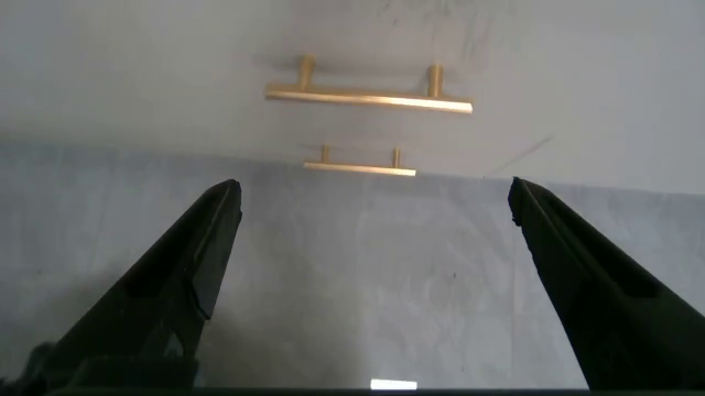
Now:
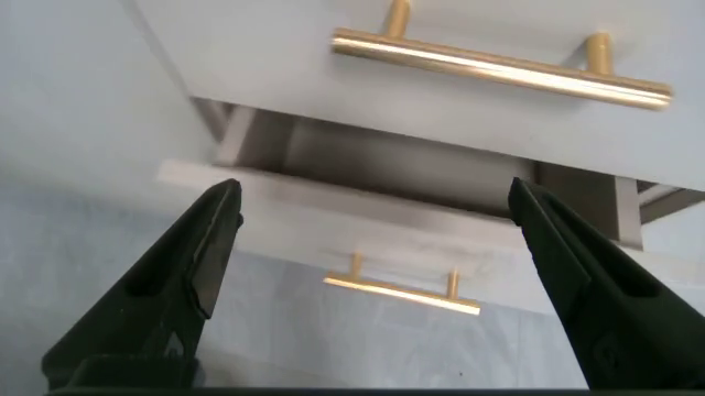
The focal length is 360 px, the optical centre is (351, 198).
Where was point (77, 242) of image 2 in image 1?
[10, 189]
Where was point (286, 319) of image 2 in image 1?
[262, 242]
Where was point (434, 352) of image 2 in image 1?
[425, 256]
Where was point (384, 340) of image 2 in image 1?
[371, 250]
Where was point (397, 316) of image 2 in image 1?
[381, 224]
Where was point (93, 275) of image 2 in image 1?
[37, 223]
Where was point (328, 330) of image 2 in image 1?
[309, 248]
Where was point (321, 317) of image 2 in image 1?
[299, 235]
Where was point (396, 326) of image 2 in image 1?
[381, 234]
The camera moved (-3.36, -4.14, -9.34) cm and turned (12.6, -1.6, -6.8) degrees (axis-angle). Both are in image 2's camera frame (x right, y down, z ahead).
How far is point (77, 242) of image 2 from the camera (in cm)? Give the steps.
Same point in image 1: (10, 189)
Lens distortion: small
Corrected for the turn = (10, 189) rotated by (-12.6, 1.6, 6.8) degrees = (25, 229)
Parallax in x = 25 − 77 = -52 px
Pixels from centre = 25 − 351 = -326 px
Depth = (focal length × move right − pixels from centre × move ahead) / parallax = (360 × (-3.36) − (-326) × (-9.34)) / (-52) = (-1209.6 − 3044.84) / (-52) = -4254.44 / (-52) = 81.8 cm
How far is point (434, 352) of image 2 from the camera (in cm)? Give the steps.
Same point in image 1: (425, 256)
Lens distortion: small
Corrected for the turn = (425, 256) rotated by (-12.6, 1.6, 6.8) degrees = (428, 352)
Parallax in x = 428 − 434 = -6 px, too small to triangulate
Depth by eye ≈ 71.1 cm
